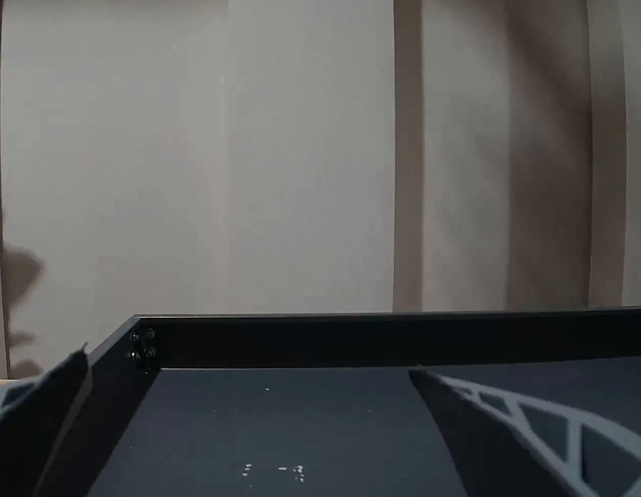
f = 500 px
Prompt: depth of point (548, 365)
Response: 52.4 centimetres

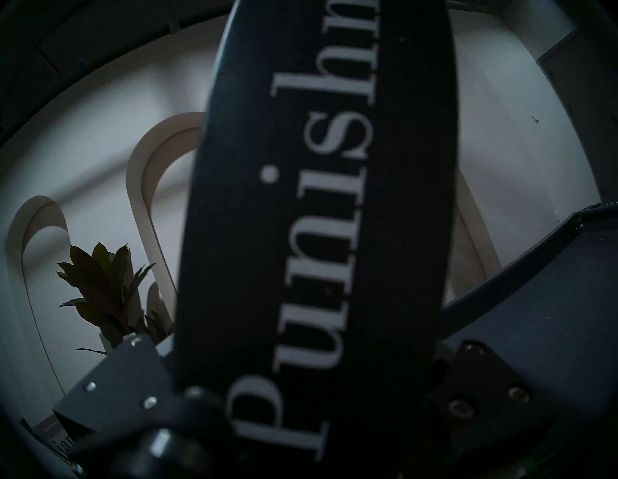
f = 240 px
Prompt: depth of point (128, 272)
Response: 123.3 centimetres

